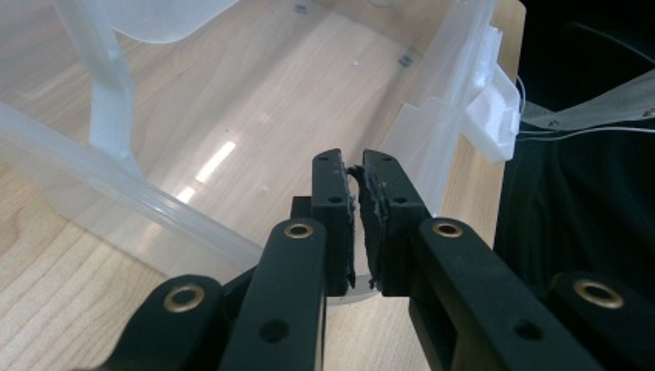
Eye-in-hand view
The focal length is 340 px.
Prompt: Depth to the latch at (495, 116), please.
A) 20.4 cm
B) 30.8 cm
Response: A) 20.4 cm

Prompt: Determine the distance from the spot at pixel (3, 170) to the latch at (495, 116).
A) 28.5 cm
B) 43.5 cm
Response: A) 28.5 cm

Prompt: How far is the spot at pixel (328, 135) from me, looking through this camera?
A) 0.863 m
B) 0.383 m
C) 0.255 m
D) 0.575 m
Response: C) 0.255 m

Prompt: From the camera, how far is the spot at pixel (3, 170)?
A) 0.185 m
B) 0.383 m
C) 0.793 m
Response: A) 0.185 m

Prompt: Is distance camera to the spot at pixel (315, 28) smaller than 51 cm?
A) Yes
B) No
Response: A) Yes

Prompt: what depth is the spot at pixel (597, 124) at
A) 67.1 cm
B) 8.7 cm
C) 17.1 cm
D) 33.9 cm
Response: D) 33.9 cm

